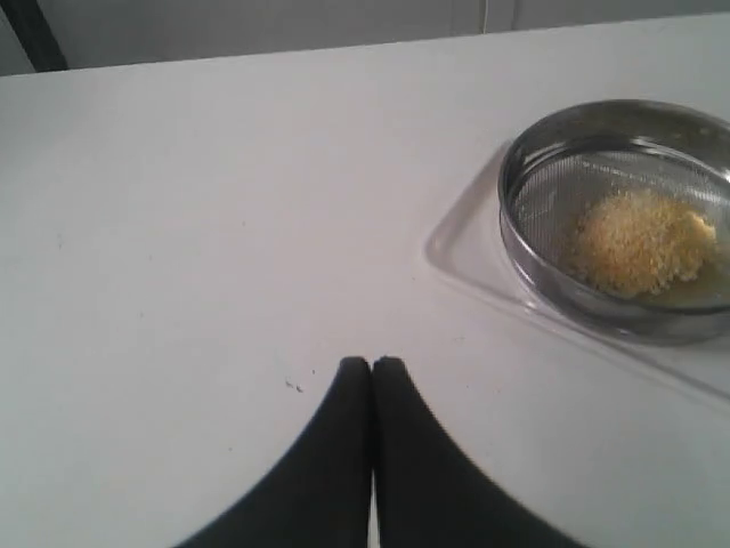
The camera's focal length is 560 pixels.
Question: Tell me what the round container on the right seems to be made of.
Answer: It seems to be made of shiny metal.

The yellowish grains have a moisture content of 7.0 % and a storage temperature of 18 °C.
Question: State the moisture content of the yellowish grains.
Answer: The moisture content of the yellowish grains is 7.0 %.

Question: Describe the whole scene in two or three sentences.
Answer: A round sieve holding a clump of yellowish grains sits on a pale tray at the right of a white work surface. The dark jaws of a gripper reach in from the bottom edge, and most of the surface on the left is bare apart from a few small specks.

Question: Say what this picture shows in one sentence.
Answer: It shows a gripper's dark jaws over a white surface, with a sieve of yellowish grains on a pale tray off to the right.

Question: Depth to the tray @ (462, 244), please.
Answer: 0.448 metres.

